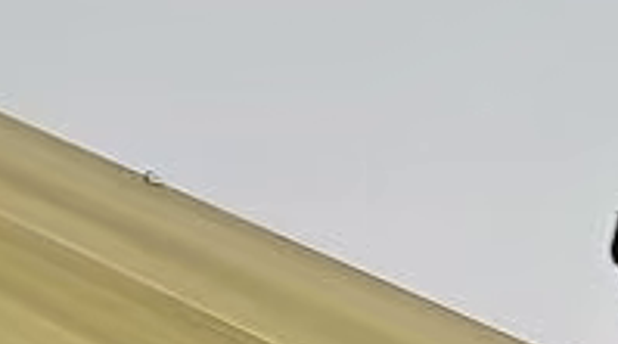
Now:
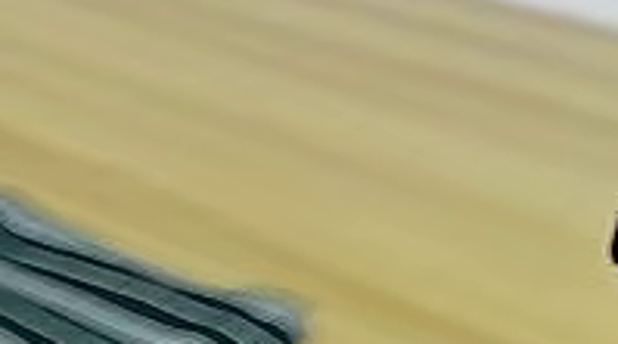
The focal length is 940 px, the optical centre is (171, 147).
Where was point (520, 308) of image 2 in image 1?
out of view
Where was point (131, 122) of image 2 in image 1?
out of view
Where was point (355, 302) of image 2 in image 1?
out of view
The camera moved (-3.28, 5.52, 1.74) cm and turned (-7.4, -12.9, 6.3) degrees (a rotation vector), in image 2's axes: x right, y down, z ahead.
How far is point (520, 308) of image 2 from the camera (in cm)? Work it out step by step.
In image 1: out of view, so can't triangulate
Depth ≈ 32.2 cm
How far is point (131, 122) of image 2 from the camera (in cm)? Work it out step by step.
In image 1: out of view, so can't triangulate
Depth ≈ 42.3 cm
